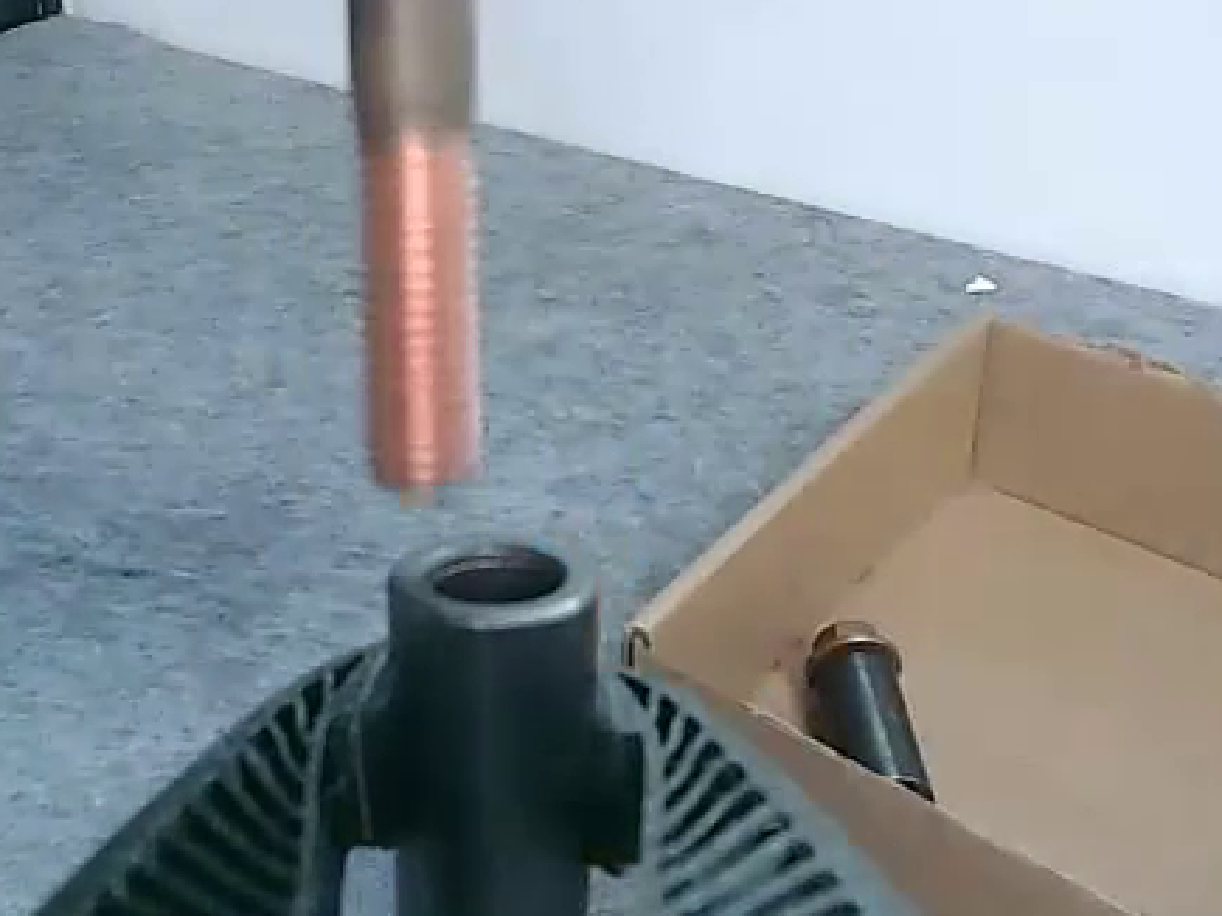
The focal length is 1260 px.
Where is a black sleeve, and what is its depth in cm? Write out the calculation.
Pixel: (484, 751)
Endpoints: (363, 757), (641, 757)
Span in pixels = 641 - 363 = 278 px
Real span ≈ 2.4 cm
Distance from the camera = focal length · real span / span in pixels = 1260 · 2.4 / 278 = 10.9 cm
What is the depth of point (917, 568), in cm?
31.8
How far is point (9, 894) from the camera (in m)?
0.249
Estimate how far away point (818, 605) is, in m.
0.300
